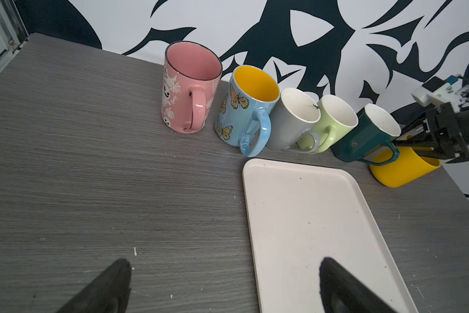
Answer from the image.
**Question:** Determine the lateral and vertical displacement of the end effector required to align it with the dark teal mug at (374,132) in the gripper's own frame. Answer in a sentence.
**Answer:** The gripper should go 11.9 in to the right and 1.7 in down.

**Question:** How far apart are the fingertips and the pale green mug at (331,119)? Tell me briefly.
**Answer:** Looks like 13.9 in.

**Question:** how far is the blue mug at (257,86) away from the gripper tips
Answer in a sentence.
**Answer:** That's about 12.5 in.

